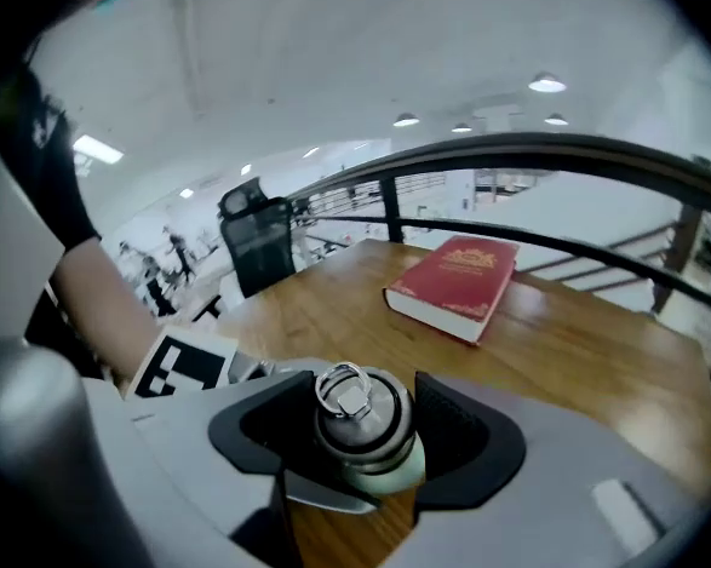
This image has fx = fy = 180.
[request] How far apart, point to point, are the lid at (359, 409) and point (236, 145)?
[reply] 430.3cm
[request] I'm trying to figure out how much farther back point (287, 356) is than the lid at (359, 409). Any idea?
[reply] 22.7cm
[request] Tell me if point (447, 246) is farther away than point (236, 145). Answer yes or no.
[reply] no
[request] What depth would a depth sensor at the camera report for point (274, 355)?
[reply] 30.8cm
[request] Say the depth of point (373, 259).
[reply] 54.5cm
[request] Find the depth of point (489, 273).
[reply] 25.8cm
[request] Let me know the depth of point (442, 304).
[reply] 23.3cm
